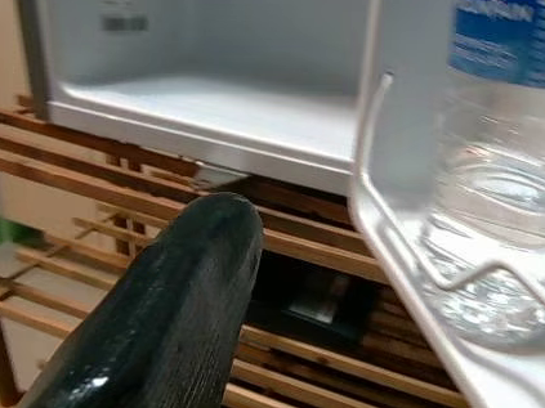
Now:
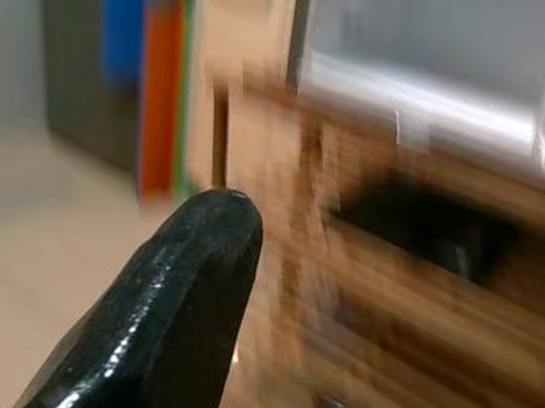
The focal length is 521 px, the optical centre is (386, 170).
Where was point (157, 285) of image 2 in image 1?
on the gripper
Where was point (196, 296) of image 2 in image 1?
on the gripper
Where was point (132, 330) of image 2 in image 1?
on the gripper
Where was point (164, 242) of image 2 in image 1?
on the gripper
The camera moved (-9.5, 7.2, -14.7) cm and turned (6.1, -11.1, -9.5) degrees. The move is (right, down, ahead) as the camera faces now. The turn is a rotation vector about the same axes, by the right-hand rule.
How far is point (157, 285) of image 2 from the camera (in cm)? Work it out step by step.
Match in image 1: it moves with the camera, so can't triangulate
Estimated depth ≈ 6.4 cm
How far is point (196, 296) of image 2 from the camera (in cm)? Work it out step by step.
Match in image 1: it moves with the camera, so can't triangulate
Estimated depth ≈ 6.8 cm
